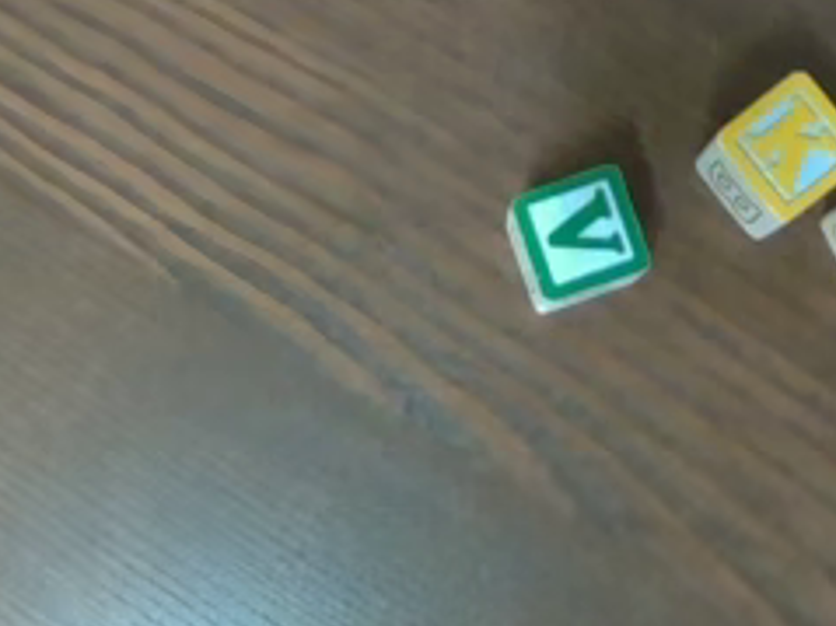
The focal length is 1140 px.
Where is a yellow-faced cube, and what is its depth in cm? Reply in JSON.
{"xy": [781, 159], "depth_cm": 30.0}
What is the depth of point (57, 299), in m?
0.34
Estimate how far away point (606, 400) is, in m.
0.33
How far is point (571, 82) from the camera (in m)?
0.33
